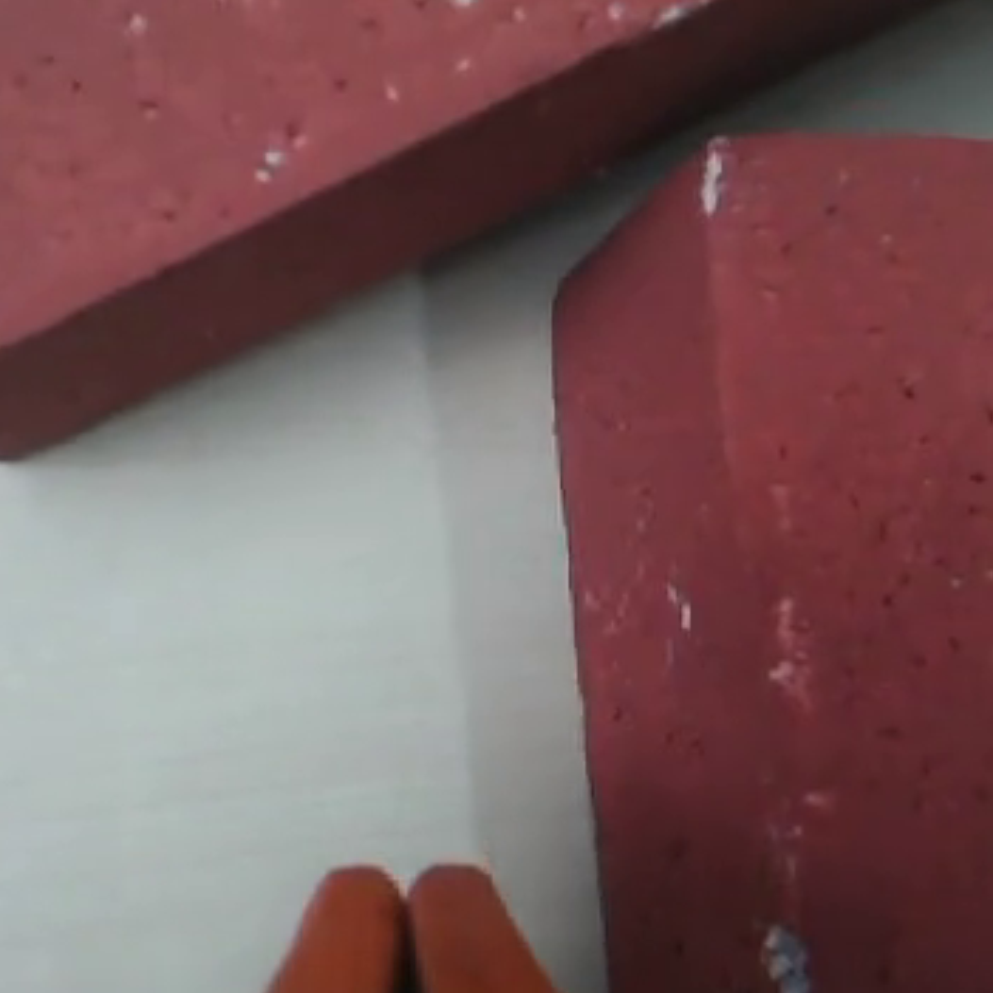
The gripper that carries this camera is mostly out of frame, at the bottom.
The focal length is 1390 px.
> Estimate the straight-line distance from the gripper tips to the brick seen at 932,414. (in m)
approximately 0.088m
